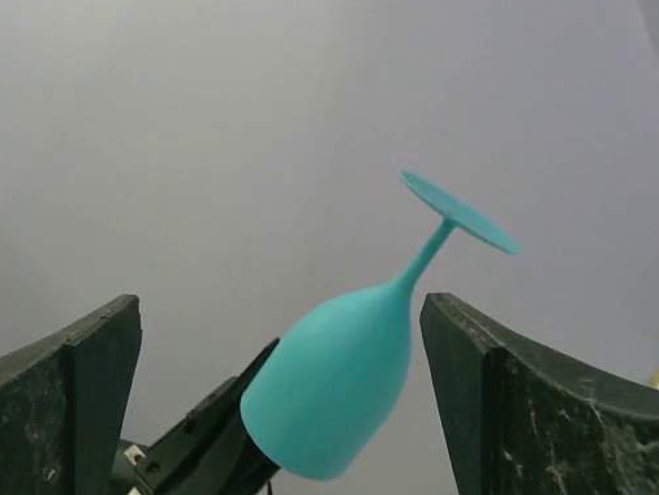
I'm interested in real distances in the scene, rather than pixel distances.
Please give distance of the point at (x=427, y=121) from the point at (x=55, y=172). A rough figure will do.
20 inches.
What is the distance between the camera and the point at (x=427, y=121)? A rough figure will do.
26 inches.
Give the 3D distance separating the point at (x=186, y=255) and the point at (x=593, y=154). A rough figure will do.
21 inches.
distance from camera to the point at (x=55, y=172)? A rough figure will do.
26 inches.
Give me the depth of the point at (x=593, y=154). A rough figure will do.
26 inches.
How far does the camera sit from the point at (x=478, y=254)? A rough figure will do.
27 inches.
